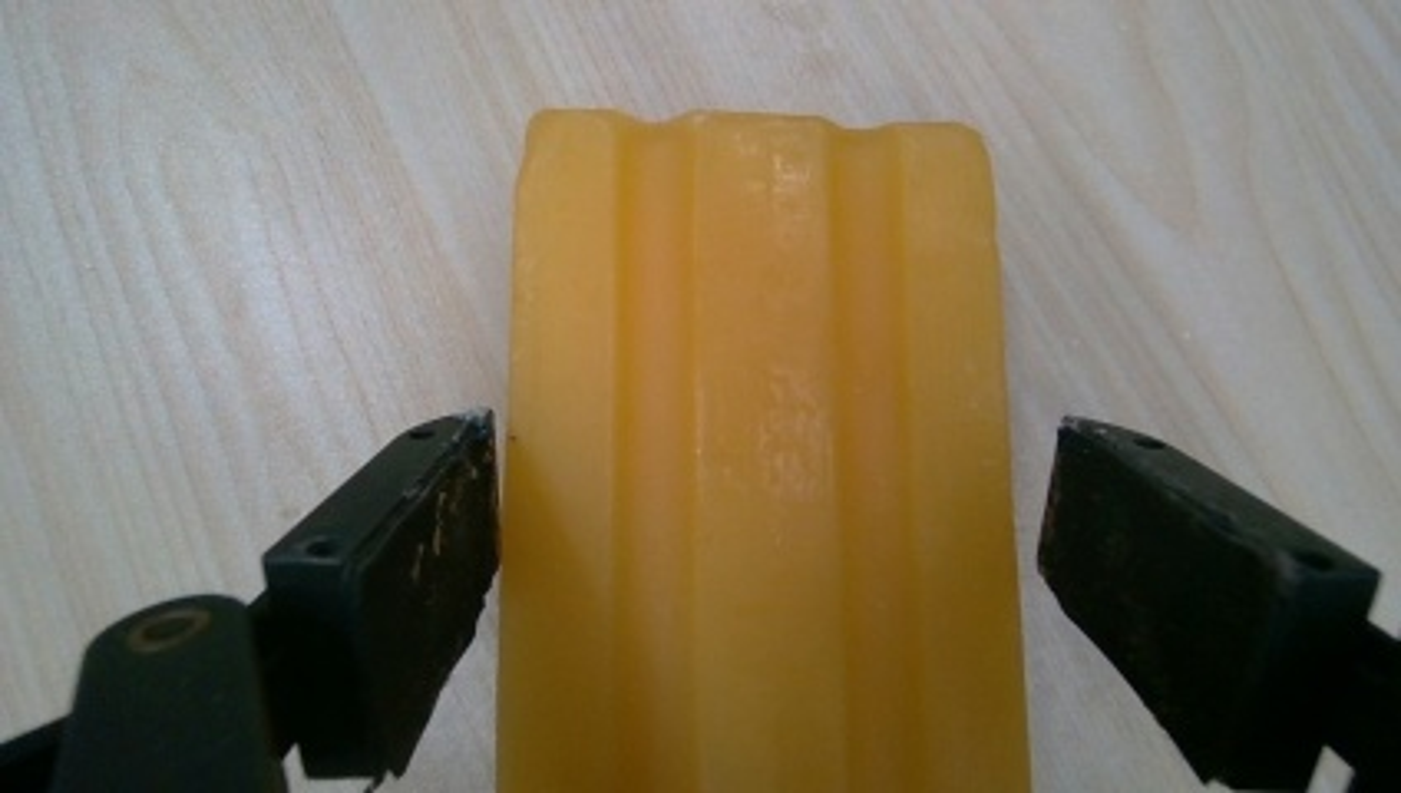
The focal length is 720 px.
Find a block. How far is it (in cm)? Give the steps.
Position in the image: (761, 434)
Edge pixels: (507, 451), (1009, 451)
Apparent span = 1009 - 507 = 502 px
True span ≈ 6.9 cm
Depth = focal length × true span / apparent span = 720 × 6.9 / 502 = 9.9 cm
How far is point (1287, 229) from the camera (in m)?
0.144
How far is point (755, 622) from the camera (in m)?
0.098
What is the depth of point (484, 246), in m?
0.131
